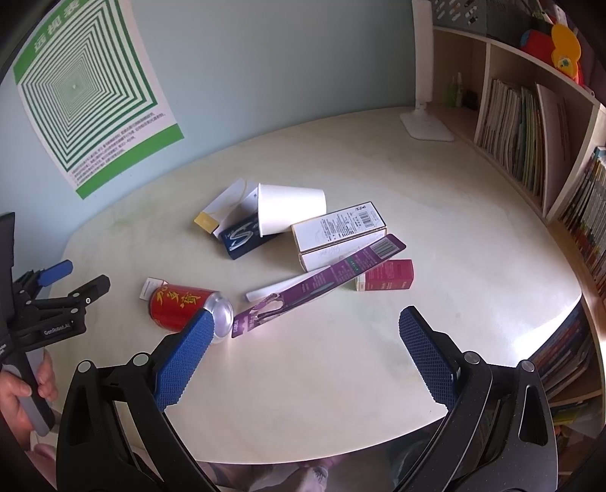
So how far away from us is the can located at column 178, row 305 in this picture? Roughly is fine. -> 24 cm.
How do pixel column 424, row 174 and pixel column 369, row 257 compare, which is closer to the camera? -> Pixel column 369, row 257.
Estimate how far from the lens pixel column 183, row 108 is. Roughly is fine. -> 47 cm.
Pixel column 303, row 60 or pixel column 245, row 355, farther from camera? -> Pixel column 303, row 60.
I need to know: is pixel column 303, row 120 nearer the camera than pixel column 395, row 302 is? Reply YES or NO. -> NO.
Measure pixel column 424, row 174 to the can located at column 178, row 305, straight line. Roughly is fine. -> 44 cm.
